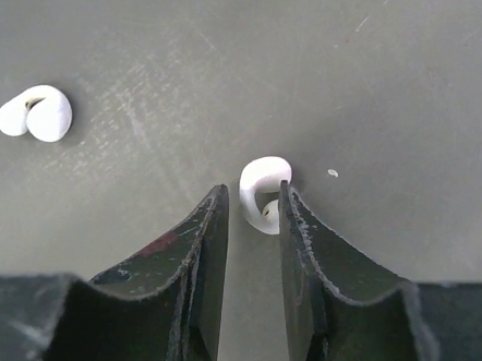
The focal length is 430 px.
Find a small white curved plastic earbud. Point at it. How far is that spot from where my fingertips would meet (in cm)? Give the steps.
Where the fingertips would meet: at (254, 194), depth ≈ 14.9 cm
Small white curved plastic earbud: at (40, 110), depth ≈ 16.2 cm
Ahead = object depth - fingertip depth = 16.2 - 14.9 = 1.3 cm
Right of the fingertips ≈ -8.2 cm
Down from the fingertips ≈ -3.0 cm
Total distance = √(ahead² + right² + down²) = √(1.3² + (-8.2)² + (-3.0)²) = 8.8 cm
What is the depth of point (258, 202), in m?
0.161
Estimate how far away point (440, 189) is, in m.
0.158
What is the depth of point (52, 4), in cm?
17.9
